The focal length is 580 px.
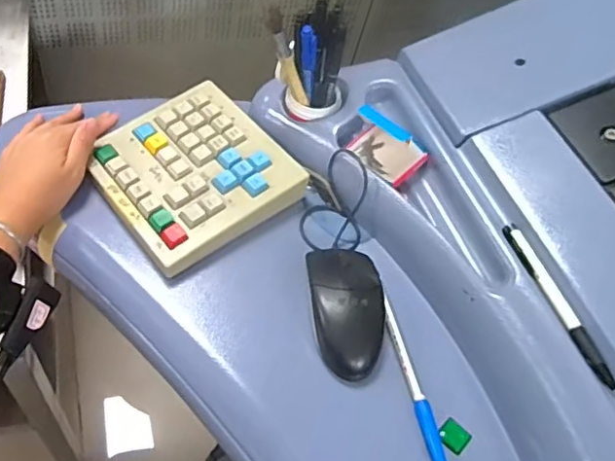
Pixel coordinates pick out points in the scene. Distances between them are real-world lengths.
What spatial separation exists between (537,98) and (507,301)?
186mm

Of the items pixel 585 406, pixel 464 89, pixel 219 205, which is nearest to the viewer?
pixel 585 406

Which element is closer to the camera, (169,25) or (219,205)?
(219,205)

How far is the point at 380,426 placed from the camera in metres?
0.51

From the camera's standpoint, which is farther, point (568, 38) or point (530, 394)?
point (568, 38)

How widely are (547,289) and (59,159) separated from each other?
40.4 cm

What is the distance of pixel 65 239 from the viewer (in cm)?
50.1

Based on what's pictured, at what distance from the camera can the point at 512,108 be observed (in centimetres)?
53.9

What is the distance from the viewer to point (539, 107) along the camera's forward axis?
53.2 cm

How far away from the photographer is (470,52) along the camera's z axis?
22.54 inches

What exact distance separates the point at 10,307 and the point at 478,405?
373 millimetres

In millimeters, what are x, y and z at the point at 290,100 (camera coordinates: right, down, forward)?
(-19, -128, 573)

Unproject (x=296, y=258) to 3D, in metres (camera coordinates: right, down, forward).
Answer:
(-0.012, 0.024, 0.527)

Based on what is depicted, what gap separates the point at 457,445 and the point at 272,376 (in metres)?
0.15

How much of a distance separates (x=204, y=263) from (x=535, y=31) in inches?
14.65

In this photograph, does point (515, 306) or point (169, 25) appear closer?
point (515, 306)

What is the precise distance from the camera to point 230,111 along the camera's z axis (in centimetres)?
56.2

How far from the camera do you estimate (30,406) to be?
25.59 inches

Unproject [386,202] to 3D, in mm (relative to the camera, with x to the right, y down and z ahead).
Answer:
(66, -25, 518)

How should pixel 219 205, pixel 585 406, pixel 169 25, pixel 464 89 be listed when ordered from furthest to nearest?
pixel 169 25
pixel 464 89
pixel 219 205
pixel 585 406

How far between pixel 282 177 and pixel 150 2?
57.1 cm

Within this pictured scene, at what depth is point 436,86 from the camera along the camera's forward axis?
562 millimetres

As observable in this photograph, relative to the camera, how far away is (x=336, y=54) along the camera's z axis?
0.54 meters
